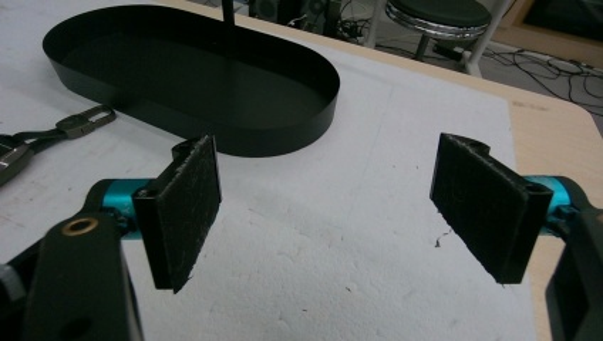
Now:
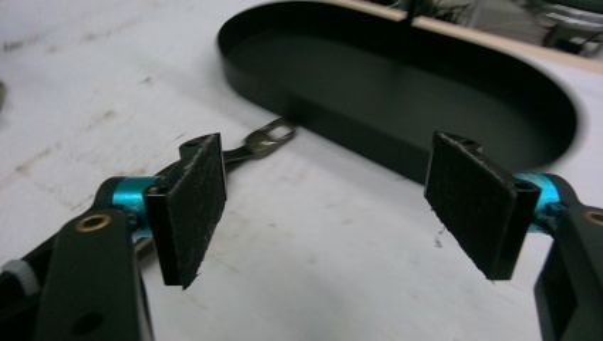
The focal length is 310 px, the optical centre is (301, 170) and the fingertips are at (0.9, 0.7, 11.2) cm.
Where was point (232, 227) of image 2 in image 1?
[30, 193]
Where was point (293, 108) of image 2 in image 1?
[115, 98]
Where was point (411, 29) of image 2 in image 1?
[235, 27]
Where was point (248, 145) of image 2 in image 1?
[62, 127]
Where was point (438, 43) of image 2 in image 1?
[258, 40]
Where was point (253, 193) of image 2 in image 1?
[59, 165]
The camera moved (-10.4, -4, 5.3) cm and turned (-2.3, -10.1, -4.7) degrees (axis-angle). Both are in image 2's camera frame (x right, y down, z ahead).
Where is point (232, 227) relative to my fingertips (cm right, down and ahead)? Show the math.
Same point in image 1: (30, 193)
Lens distortion: small
Corrected for the turn = (30, 193) rotated by (2.3, 10.1, 4.7) degrees = (114, 161)
Disparity in x = 114 - 232 = -118 px
Pixels from centre = 114 - 301 = -187 px
Depth = (focal length × move right - pixels from centre × move ahead) / disparity = (310 × (-10.4) - (-187) × 5.3) / (-118) = (-3224 - (-991.1)) / (-118) = -2232.9 / (-118) = 18.9 cm
Right of the camera = (x - centre x) × depth / focal length = (232 - 301) × 18.9 / 310 = -4.2 cm
Down from the camera = (y - centre y) × depth / focal length = (227 - 170) × 18.9 / 310 = 3.5 cm
From the fingertips = (right, down, depth) - fingertips = (-4.2, 3.5, 18.9) - (0.9, 0.7, 11.2) = (-5.1, 2.8, 7.7) cm
Is that point where the fingertips would close? no
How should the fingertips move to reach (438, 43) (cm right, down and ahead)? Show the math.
Same point in image 1: (258, 40)
Lens distortion: small
Corrected for the turn = (258, 40) rotated by (2.3, 10.1, 4.7) degrees = (324, 25)
Disparity in x = 324 - 438 = -114 px
Pixels from centre = 324 - 301 = 23 px
Depth = (focal length × move right - pixels from centre × move ahead) / disparity = (310 × (-10.4) - 23 × 5.3) / (-114) = (-3224 - 121.9) / (-114) = -3345.9 / (-114) = 29.4 cm
Right of the camera ≈ 13.1 cm
Down from the camera ≈ -12.1 cm
From the fingertips = (right, down, depth) - fingertips = (13.1, -12.1, 29.4) - (0.9, 0.7, 11.2) = (12.2, -12.8, 18.2) cm
Is that point where the fingertips would close? no
